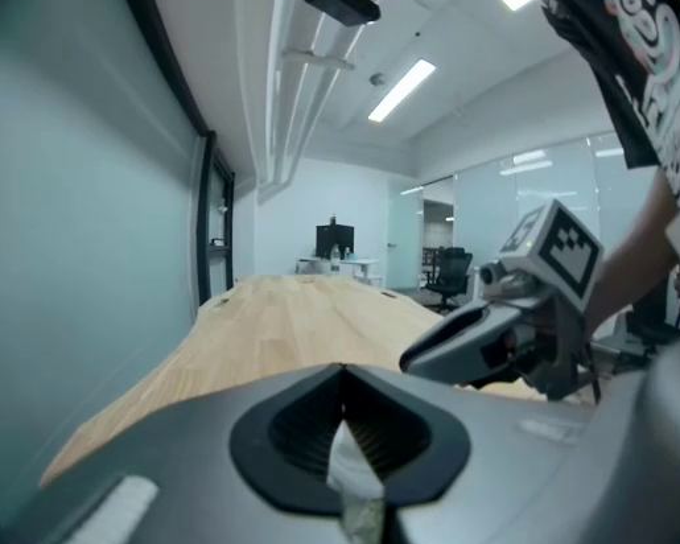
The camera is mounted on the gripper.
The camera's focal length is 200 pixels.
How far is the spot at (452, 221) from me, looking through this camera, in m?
4.007
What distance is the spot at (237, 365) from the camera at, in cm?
30.5
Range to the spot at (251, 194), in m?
2.283
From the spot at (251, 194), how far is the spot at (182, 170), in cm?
134.2
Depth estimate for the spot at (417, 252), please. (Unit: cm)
455.3
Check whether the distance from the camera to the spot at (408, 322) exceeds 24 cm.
Yes.
